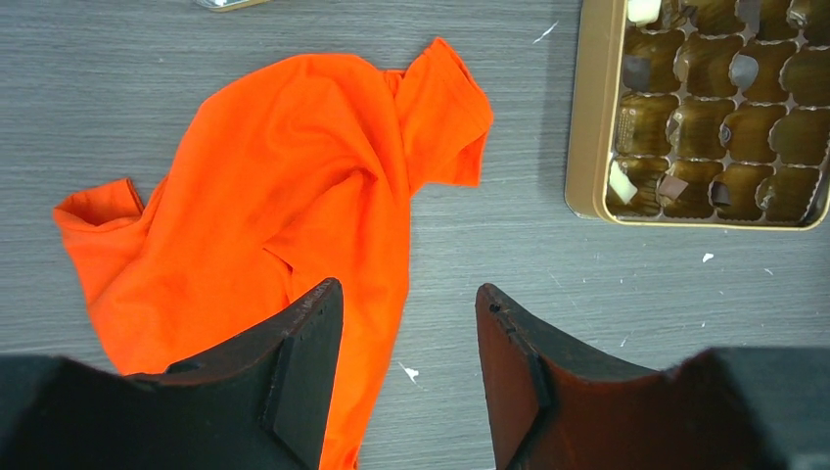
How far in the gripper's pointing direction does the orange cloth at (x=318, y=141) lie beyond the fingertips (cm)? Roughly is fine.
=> about 16cm
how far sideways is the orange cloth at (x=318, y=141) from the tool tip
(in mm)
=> 66mm left
